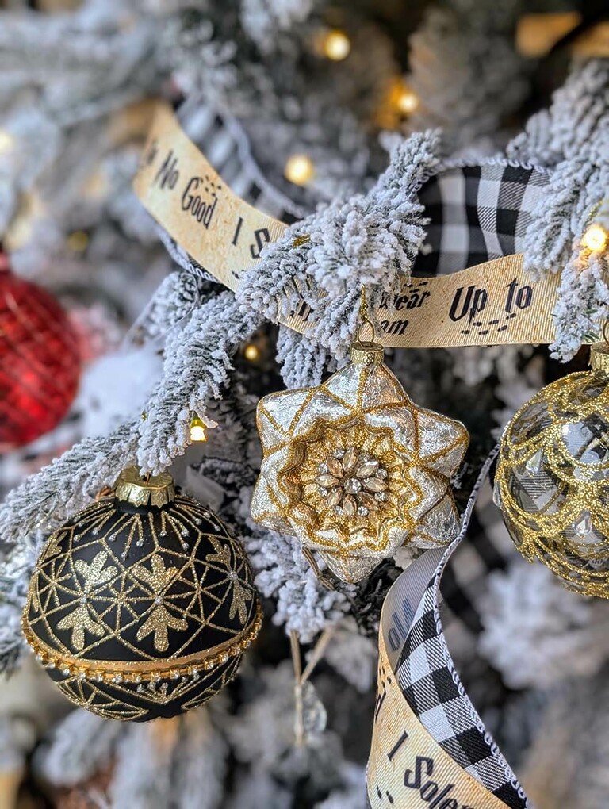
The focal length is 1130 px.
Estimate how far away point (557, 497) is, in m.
0.416
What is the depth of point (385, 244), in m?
0.414
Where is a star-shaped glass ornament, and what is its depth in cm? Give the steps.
Location: (357, 468)
Edge pixels: (265, 396), (449, 540)
Apparent size = sqrt((449 - 265)^2 + (540 - 396)^2) = 234 px
Actual size ≈ 9.0 cm
Distance = focal length * actual size / apparent size = 1130 * 9.0 / 234 = 43.5 cm
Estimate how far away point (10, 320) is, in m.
0.627
